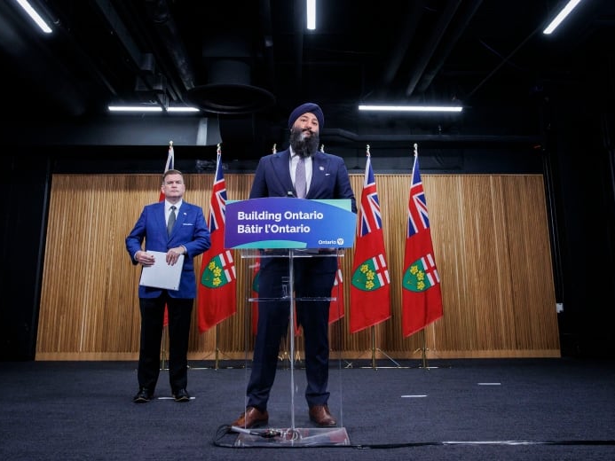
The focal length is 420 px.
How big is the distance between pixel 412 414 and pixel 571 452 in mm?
805

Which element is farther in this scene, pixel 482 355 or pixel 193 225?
pixel 482 355

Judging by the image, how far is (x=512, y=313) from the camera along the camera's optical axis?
567 cm

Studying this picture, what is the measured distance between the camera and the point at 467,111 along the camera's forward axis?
634 centimetres

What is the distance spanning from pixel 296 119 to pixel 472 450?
1.55 m

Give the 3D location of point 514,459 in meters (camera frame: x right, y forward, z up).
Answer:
(0.71, 1.48, -0.79)

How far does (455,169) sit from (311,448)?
208 inches

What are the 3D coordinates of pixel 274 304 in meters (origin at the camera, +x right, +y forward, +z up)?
(-0.13, 1.70, -0.30)

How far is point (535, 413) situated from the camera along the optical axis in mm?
2306

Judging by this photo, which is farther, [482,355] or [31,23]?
[482,355]

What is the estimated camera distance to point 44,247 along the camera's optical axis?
560 centimetres

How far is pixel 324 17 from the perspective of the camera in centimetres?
506

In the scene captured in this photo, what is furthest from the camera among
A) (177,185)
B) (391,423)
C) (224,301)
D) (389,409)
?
(224,301)

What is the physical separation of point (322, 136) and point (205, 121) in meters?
1.60

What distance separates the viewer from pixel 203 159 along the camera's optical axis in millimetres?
5952

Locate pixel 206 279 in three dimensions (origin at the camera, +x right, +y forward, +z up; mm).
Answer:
(-1133, 4709, -550)

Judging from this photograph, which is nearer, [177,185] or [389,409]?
[389,409]

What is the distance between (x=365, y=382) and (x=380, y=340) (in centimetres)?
206

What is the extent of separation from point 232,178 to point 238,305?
5.76 feet

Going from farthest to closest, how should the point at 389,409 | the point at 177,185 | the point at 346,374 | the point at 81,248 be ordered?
the point at 81,248
the point at 346,374
the point at 177,185
the point at 389,409

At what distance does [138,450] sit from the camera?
1569mm

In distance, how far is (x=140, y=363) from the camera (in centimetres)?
264

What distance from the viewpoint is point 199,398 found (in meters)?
2.71
